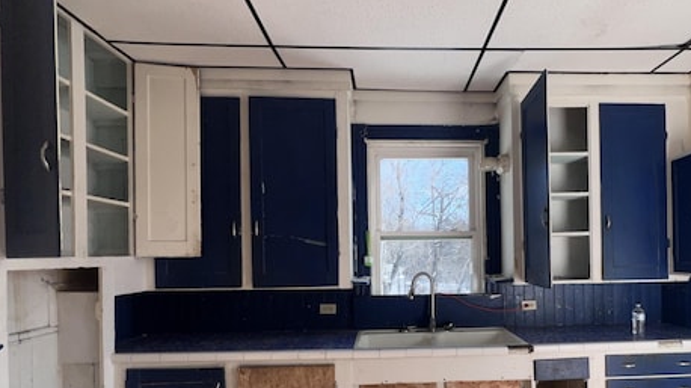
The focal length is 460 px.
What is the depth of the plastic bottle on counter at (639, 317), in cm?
301.6
